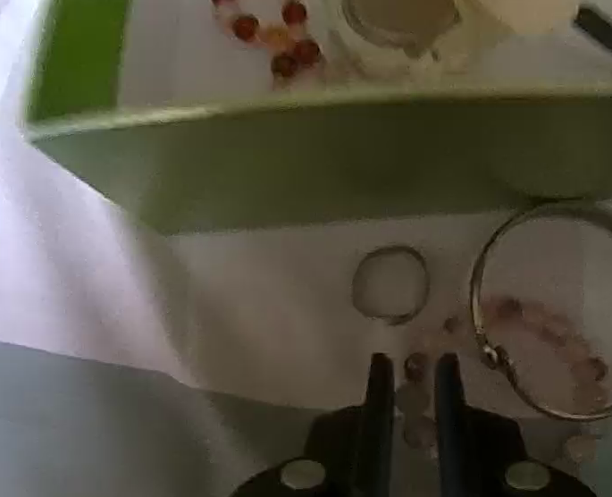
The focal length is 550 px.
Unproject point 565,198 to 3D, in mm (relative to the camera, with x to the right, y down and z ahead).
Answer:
(68, -13, 134)

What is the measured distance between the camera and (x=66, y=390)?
144mm

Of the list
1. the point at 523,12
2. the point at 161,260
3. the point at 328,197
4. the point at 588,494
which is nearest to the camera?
the point at 588,494

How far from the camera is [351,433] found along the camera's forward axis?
92 mm

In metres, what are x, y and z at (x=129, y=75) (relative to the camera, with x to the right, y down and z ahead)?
(-0.044, -0.040, 0.123)

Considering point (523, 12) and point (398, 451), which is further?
point (398, 451)

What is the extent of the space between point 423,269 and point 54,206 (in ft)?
0.362

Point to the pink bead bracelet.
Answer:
[549,342]

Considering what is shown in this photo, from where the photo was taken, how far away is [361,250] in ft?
0.471

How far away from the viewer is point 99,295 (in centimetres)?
14.8

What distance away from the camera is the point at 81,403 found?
0.470 feet

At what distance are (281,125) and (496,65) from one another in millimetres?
96

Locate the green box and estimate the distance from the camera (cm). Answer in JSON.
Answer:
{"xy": [500, 150], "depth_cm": 9.8}

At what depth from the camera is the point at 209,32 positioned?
16.0cm

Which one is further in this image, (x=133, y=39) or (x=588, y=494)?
(x=133, y=39)

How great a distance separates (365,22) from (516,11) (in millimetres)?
53

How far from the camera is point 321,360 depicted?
0.456 feet

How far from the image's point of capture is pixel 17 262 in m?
0.154

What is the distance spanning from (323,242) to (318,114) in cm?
6.7
